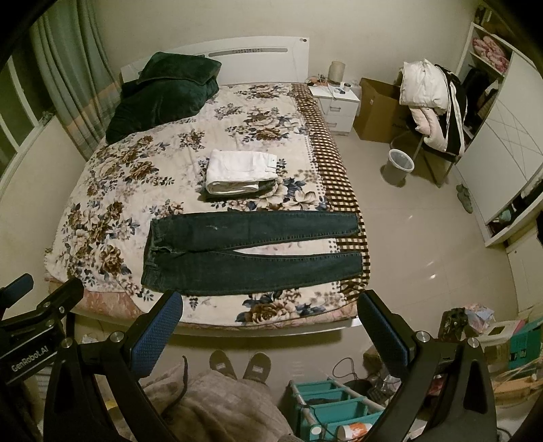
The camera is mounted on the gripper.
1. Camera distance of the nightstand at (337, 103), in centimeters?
Roughly 153.0 cm from the viewpoint.
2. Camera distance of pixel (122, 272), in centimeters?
Roughly 72.9 cm from the viewpoint.
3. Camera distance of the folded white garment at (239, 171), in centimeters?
Roughly 82.8 cm from the viewpoint.
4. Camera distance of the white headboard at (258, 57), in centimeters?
Roughly 137.1 cm from the viewpoint.
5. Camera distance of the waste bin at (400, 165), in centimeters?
Roughly 146.7 cm from the viewpoint.
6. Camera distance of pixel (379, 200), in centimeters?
Roughly 149.7 cm from the viewpoint.
